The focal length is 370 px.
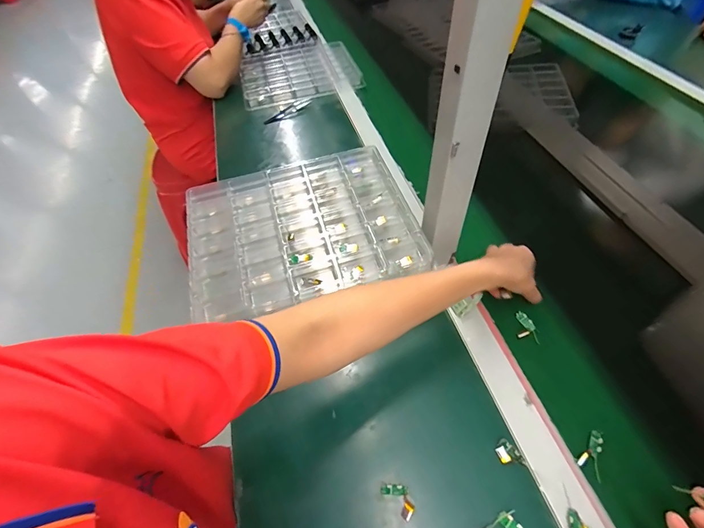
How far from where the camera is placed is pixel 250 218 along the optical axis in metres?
0.522

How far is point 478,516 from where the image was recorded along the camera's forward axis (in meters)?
0.348

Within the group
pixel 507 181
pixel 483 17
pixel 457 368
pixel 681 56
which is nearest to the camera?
pixel 483 17

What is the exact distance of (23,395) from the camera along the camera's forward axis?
17.7 centimetres

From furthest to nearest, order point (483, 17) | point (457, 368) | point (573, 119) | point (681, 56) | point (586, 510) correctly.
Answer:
point (681, 56), point (573, 119), point (457, 368), point (586, 510), point (483, 17)

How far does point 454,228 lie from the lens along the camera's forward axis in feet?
1.610

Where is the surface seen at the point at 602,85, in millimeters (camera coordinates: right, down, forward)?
(905, -647, 1331)

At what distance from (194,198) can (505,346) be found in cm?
47.9

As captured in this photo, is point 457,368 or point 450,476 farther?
point 457,368

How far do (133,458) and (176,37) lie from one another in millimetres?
873

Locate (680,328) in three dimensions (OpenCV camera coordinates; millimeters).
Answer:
(368, 72, 411)

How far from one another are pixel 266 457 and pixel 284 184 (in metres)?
0.369

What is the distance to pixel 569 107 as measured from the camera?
744 mm

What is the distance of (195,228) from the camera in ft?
1.625

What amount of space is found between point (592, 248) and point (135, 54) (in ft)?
3.746

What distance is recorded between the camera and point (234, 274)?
0.463 meters

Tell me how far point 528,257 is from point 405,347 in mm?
205

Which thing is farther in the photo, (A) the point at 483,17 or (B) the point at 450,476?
(B) the point at 450,476

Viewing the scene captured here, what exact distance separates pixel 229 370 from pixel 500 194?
33.13 inches

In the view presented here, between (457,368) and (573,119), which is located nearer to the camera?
(457,368)

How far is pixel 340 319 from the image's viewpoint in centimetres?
33.3

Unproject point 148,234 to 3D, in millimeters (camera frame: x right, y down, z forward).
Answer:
(-737, -105, 1323)

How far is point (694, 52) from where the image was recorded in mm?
975
